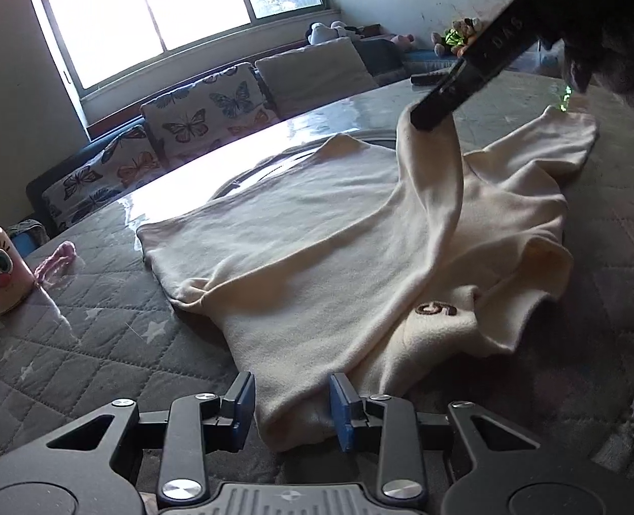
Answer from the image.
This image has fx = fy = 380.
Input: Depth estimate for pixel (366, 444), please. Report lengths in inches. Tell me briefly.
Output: Its depth is about 3.8 inches.
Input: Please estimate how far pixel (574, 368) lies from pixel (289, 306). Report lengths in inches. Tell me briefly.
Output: Straight line: 6.4 inches.
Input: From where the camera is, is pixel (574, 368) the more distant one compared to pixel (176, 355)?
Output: No
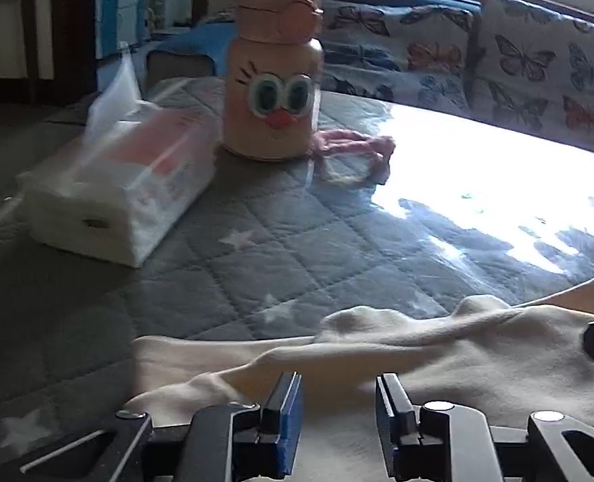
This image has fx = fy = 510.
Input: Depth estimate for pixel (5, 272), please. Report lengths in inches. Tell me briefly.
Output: Its depth is about 11.0 inches.
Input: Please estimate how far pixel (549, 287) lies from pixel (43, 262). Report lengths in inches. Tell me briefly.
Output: Straight line: 13.3 inches.
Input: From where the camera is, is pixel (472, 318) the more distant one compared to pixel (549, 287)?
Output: No
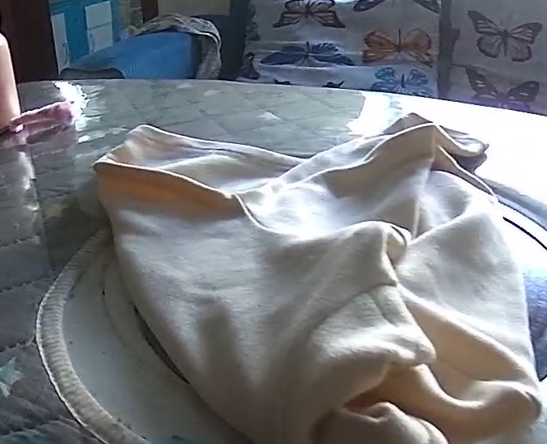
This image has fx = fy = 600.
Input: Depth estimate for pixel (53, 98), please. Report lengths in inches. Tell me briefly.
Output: Its depth is about 28.8 inches.
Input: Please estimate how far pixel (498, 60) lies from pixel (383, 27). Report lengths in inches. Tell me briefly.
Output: Straight line: 14.1 inches.
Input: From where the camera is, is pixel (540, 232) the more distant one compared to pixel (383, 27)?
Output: No
